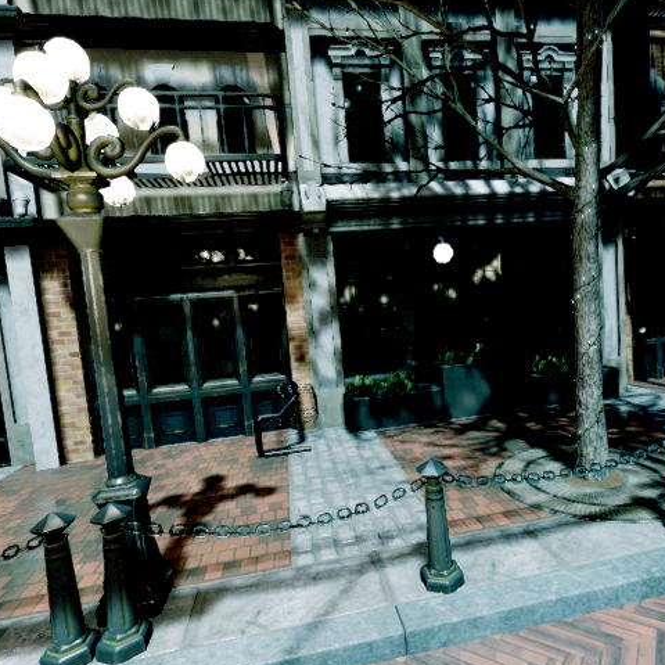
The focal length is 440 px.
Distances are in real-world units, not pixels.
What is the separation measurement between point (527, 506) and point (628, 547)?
91cm

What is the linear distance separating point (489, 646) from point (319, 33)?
770cm

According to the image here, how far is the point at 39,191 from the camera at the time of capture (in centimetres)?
683

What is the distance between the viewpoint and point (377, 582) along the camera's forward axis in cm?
305

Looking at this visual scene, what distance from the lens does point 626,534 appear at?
10.6 ft

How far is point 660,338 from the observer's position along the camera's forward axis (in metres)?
8.09

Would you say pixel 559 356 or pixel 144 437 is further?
pixel 559 356

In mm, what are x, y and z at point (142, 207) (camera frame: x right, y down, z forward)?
(-2830, -1884, 6976)

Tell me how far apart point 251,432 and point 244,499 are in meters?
2.39

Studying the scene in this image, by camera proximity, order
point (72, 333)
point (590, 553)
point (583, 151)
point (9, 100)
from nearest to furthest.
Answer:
point (9, 100) → point (590, 553) → point (583, 151) → point (72, 333)

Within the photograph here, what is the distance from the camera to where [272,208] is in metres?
7.17

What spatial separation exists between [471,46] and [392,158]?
4.14m

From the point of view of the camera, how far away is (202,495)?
16.4 ft

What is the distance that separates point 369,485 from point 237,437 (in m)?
3.09

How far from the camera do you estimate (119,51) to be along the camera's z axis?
6834 mm

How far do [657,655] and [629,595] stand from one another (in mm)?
430

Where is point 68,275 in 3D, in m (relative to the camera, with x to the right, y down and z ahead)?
(-3.68, -0.80, 6.60)

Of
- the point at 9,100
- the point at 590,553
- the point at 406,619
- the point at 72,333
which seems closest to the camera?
the point at 9,100

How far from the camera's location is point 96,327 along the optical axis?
2.99 metres

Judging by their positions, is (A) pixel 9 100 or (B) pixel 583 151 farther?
(B) pixel 583 151

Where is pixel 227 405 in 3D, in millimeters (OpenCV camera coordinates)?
(-1610, 1146, 7116)

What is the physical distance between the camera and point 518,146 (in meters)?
7.15

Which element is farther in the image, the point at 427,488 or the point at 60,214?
the point at 60,214
